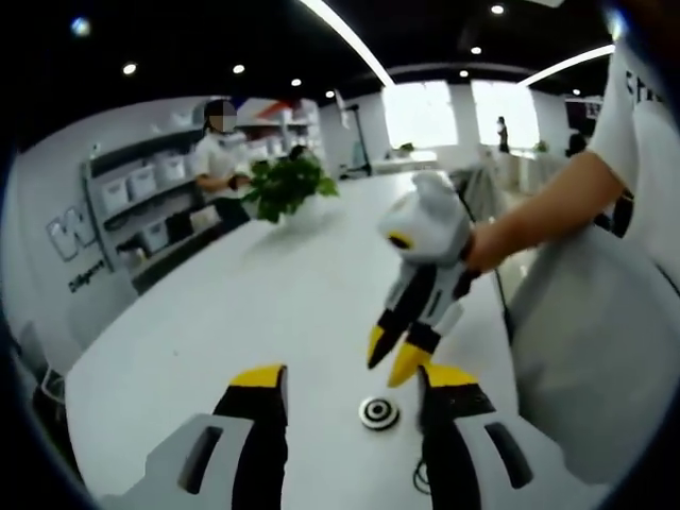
From the viewpoint of this photo, the wheel at [379, 413] is 20 cm away.
Measured from the camera, the spot at pixel [403, 359] is 19 cm away.
When the spot at pixel [213, 207] and the spot at pixel [322, 120] are compared by camera distance, the farther is the spot at pixel [322, 120].
distance from the wheel at [379, 413] to the spot at pixel [403, 359] is roughly 7 cm
Measured from the camera, the spot at pixel [537, 219] is 20 cm away.
